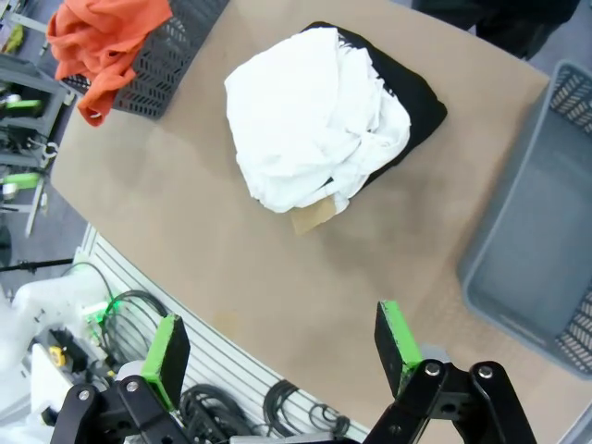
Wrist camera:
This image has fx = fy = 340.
From where this photo was taken, how far away is pixel (x=449, y=413)?
9.1 cm.

From where this photo was taken, how far away is pixel (x=418, y=75)?
38.5 cm.

From where this photo was taken, how far away is pixel (x=400, y=55)?
42.6 cm.

From where this photo was taken, how far away is pixel (x=346, y=166)?
37.9 cm.

From where this photo was taken, how far away is pixel (x=253, y=413)?
67.6 cm.

